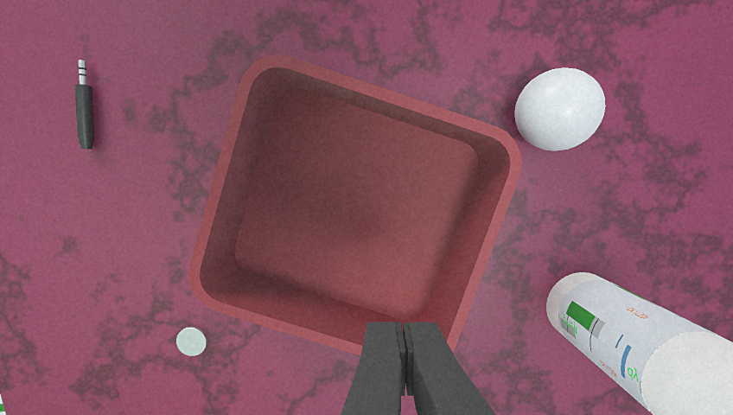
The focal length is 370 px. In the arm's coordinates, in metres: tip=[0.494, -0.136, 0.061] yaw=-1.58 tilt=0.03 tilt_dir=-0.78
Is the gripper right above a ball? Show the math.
Ball: pixel (559, 109)
Going straight down, the gripper lands at: (385, 261)
Error right in the picture ≈ 0.082 m
Error up in the picture ≈ 0.086 m
Picture right, in the arm's axes = (cos(yaw), sin(yaw)) = (cos(-1.58), sin(-1.58)) = (-0.009, -1.000)
Picture up, in the arm's axes = (-sin(yaw), cos(yaw)) = (1.000, -0.009)
Move = error right × picture right + error up × picture up = 0.082 × (-0.009, -1.000) + 0.086 × (1.000, -0.009) = (0.085, -0.083) m
Goal = tip + move = (0.494, -0.136) + (0.085, -0.083) = (0.579, -0.219) m
Length of the move = √(0.085² + (-0.083)²) = 0.119 m
Lined up (within 0.02 m)? 0.119 ≥ 0.02, so no
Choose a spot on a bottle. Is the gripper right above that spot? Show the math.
Bottle: pixel (645, 347)
Going straight down, the gripper lands at: (385, 261)
Error right in the picture ≈ 0.106 m
Error up in the picture ≈ -0.018 m
Picture right, in the arm's axes = (cos(yaw), sin(yaw)) = (cos(-1.58), sin(-1.58)) = (-0.009, -1.000)
Picture up, in the arm's axes = (-sin(yaw), cos(yaw)) = (1.000, -0.009)
Move = error right × picture right + error up × picture up = 0.106 × (-0.009, -1.000) + (-0.018) × (1.000, -0.009) = (-0.019, -0.106) m
Goal = tip + move = (0.494, -0.136) + (-0.019, -0.106) = (0.475, -0.242) m
Length of the move = √((-0.019)² + (-0.106)²) = 0.108 m
Lined up (within 0.02 m)? 0.108 ≥ 0.02, so no
